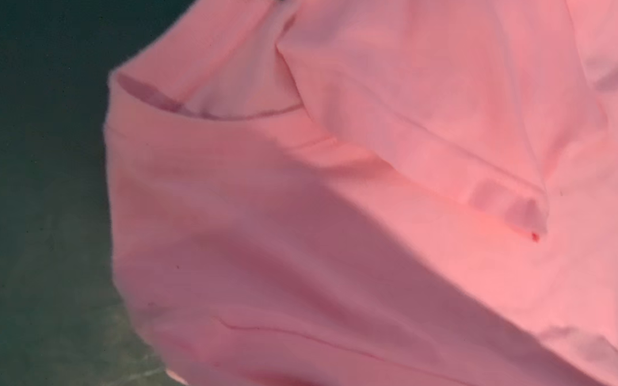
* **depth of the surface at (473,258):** 20 centimeters
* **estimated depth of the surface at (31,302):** 17 centimeters
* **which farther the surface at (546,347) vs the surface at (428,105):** the surface at (546,347)
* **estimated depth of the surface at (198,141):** 16 centimeters
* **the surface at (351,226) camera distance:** 18 centimeters
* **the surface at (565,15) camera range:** 18 centimeters
